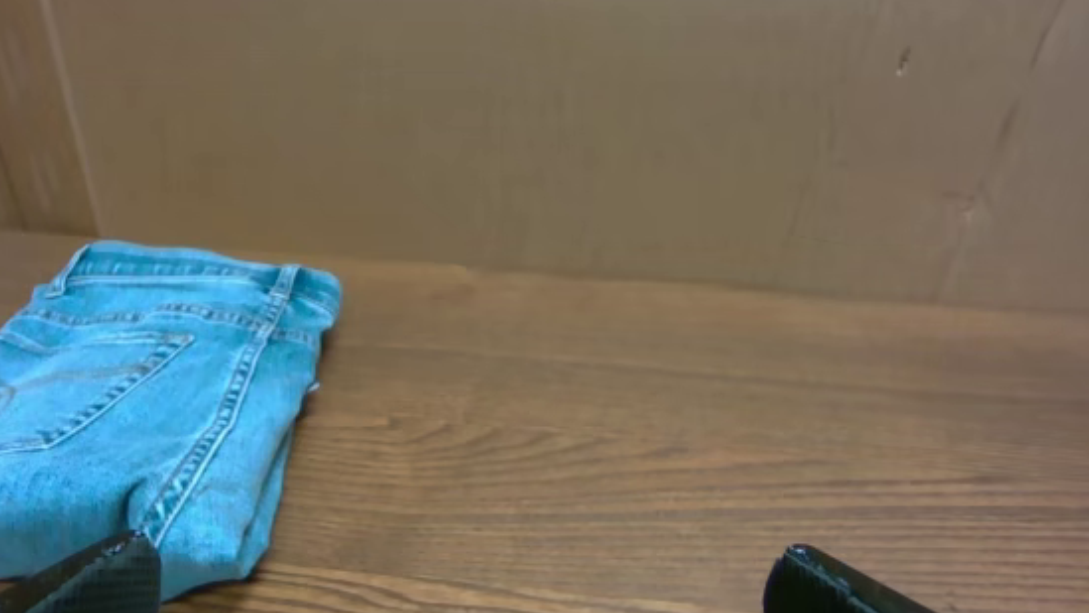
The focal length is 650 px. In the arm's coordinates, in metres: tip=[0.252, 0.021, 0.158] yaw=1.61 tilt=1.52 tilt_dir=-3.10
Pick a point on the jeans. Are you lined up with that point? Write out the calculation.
Jeans: pixel (72, 429)
Where the gripper would land if lowered vertically: below the image
Offset right in the image ≈ -0.179 m
Offset up in the image ≈ 0.173 m
Image right, in the arm's axes = (cos(yaw), sin(yaw)) = (cos(1.61), sin(1.61)) = (-0.039, 0.999)
Image up, in the arm's axes = (-sin(yaw), cos(yaw)) = (-0.999, -0.039)
Move = offset right × image right + offset up × image up = -0.179 × (-0.039, 0.999) + 0.173 × (-0.999, -0.039) = (-0.166, -0.186) m
Goal = tip + move = (0.252, 0.021) + (-0.166, -0.186) = (0.086, -0.165) m
Distance to move = √((-0.166)² + (-0.186)²) = 0.249 m
Lined up (within 0.02 m)? 0.249 ≥ 0.02, so no
